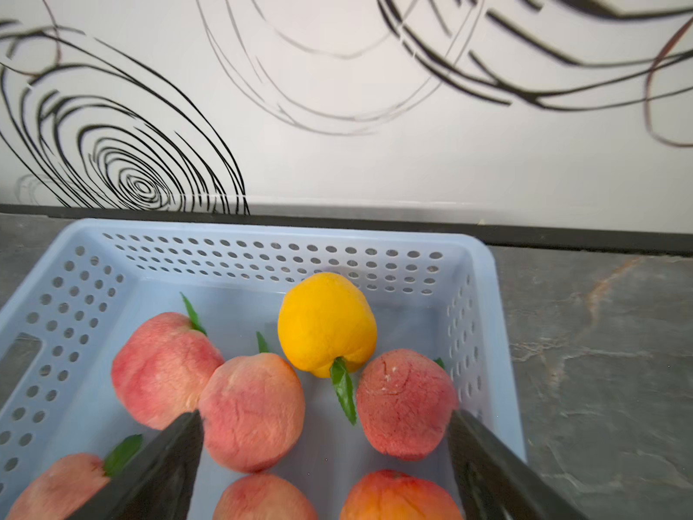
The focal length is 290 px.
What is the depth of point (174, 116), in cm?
29.9
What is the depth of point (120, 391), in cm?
19.4
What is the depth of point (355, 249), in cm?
21.6
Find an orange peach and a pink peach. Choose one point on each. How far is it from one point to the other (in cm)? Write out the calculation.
Orange peach: at (387, 495), depth ~ 14.5 cm
Pink peach: at (407, 399), depth ~ 16.4 cm
Gap in the image plane ~ 4.0 cm
Depth gap = 16.4 - 14.5 = 1.9 cm
Distance = sqrt(gap in the image plane**2 + depth gap**2) = sqrt(4.0**2 + 1.9**2) = 4.4 cm
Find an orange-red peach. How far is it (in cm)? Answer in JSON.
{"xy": [167, 360], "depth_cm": 19.4}
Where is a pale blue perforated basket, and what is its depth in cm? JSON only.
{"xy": [110, 275], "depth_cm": 28.6}
